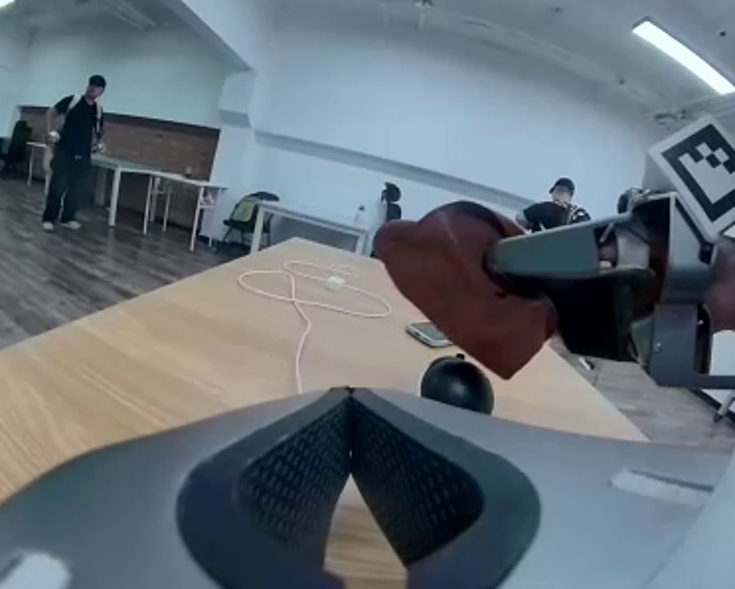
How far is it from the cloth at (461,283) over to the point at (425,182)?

The Euclidean distance from the cloth at (461,283) to the point at (425,182) measures 319 centimetres.

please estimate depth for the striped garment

No striped garment in view, so I can't say.

